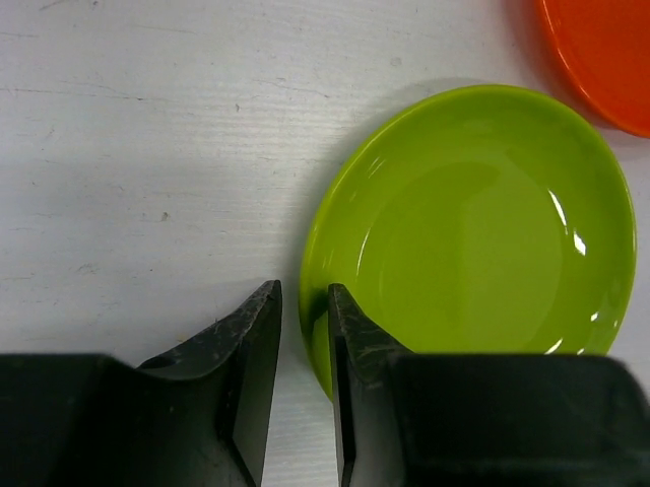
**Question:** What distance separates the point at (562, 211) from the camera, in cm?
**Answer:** 17.6 centimetres from the camera.

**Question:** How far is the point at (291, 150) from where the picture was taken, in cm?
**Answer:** Maybe 14.6 centimetres.

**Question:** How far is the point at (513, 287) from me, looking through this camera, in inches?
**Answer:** Estimated at 7.0 inches.

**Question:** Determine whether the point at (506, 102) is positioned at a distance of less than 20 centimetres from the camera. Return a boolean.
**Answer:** true

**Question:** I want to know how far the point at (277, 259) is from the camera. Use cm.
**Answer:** That's 15.1 centimetres.

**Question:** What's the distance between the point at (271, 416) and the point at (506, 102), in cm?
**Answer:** Approximately 15.4 centimetres.

